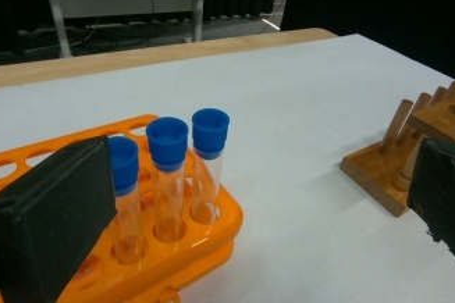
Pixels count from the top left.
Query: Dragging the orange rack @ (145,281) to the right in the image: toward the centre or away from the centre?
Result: toward the centre
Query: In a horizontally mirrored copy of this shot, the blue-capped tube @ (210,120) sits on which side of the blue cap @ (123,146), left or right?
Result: left
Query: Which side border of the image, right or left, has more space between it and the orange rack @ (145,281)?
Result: right
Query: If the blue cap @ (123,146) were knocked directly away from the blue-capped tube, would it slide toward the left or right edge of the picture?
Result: left
